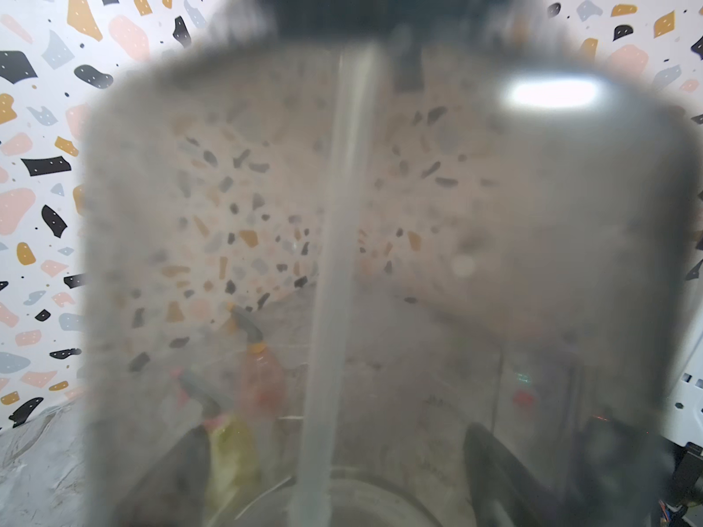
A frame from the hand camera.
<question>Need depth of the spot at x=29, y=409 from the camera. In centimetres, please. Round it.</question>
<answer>Approximately 49 cm</answer>
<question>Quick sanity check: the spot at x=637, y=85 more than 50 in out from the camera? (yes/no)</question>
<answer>No</answer>
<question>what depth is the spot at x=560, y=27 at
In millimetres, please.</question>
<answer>Approximately 551 mm</answer>
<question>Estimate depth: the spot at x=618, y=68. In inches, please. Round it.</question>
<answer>Approximately 22 in</answer>
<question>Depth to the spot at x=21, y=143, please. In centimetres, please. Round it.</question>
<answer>Approximately 42 cm</answer>
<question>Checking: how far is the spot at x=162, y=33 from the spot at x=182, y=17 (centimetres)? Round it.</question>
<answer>Approximately 5 cm</answer>
